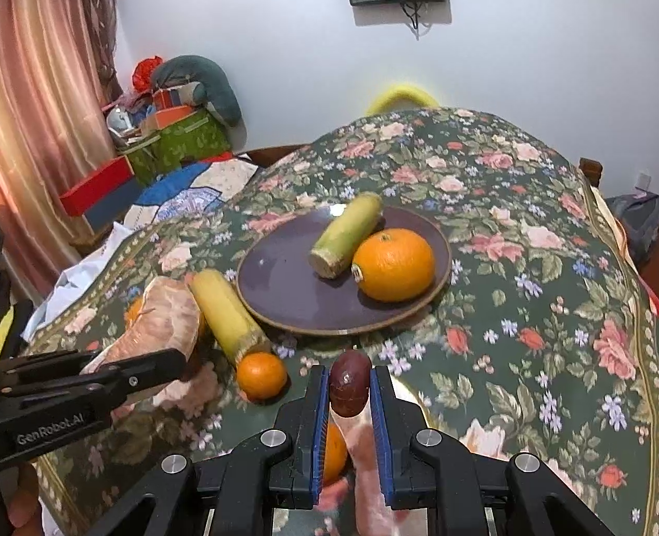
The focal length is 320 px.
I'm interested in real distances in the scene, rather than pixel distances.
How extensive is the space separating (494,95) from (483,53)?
0.650 ft

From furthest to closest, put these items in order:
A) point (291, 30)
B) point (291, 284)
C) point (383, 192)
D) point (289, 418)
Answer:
1. point (291, 30)
2. point (383, 192)
3. point (291, 284)
4. point (289, 418)

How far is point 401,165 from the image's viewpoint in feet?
1.620

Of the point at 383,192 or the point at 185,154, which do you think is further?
the point at 185,154

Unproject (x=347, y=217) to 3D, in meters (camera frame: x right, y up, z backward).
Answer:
(0.016, 0.048, -0.302)

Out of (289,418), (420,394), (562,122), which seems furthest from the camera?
(562,122)

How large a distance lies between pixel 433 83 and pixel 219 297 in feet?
4.531

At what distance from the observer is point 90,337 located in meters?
0.269

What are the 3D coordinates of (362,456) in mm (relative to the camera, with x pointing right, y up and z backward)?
(17, -101, -152)

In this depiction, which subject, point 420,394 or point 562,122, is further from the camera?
point 562,122

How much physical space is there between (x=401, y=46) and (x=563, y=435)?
4.830 ft

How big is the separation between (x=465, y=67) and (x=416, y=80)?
230 mm

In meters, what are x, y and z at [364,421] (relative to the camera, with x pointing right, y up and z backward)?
(0.019, -0.086, -0.165)

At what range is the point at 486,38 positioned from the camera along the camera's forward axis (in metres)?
0.971

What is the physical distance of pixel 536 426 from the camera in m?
0.153

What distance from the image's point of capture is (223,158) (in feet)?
3.550

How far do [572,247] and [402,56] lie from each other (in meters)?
1.269

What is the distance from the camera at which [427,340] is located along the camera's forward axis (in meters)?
0.216

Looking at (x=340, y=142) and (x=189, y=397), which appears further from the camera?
(x=340, y=142)

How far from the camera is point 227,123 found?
5.259 feet

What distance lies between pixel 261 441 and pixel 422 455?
41mm

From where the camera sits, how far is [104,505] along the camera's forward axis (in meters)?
0.130

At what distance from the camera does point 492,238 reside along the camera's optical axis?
309 mm
